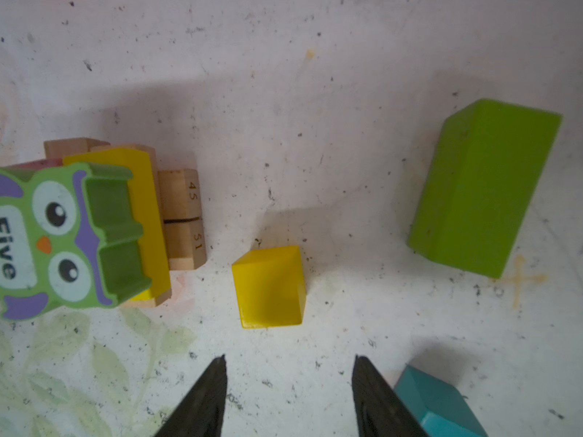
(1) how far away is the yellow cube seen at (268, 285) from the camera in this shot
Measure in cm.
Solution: Approximately 11.0 centimetres.
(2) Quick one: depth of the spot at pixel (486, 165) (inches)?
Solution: Approximately 3.7 inches.
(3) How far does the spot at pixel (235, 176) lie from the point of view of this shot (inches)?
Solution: Approximately 5.4 inches.
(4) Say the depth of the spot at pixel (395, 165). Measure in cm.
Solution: Approximately 12.7 centimetres.
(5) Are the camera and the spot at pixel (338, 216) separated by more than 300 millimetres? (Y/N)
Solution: N.
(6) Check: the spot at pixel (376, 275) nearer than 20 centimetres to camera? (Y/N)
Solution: Y.
